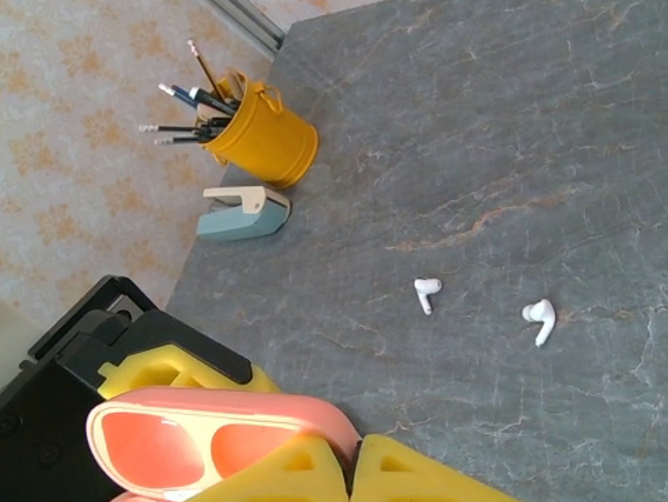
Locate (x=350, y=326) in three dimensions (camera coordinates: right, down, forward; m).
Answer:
(0.016, 0.072, 0.515)

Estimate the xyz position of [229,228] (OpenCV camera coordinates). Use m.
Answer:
(-0.128, -0.028, 0.666)

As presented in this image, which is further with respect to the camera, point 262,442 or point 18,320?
point 18,320

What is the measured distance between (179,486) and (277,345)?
0.47 metres

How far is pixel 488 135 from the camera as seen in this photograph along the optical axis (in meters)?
0.49

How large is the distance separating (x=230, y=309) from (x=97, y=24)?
0.42 m

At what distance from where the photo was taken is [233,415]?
0.306 feet

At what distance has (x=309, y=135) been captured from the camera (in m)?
0.66

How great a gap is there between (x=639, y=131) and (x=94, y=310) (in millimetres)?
390

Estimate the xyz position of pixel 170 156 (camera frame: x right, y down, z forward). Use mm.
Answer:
(-246, -141, 819)

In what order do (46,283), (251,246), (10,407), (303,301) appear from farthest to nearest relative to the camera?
(46,283), (251,246), (303,301), (10,407)

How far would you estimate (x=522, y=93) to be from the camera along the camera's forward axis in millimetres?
478

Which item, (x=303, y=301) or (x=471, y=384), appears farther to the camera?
(x=303, y=301)

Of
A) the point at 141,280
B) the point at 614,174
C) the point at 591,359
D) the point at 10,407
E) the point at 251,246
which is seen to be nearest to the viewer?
the point at 10,407

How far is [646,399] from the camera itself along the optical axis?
1.058ft

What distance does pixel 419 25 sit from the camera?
61.7cm

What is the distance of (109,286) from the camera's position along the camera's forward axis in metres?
0.17

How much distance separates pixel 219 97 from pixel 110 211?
10.27 inches

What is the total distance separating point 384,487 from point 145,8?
2.721 feet

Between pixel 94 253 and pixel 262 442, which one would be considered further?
pixel 94 253

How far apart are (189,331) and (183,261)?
29.05 inches

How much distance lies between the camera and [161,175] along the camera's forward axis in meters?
0.82

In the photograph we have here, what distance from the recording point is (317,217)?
2.002ft
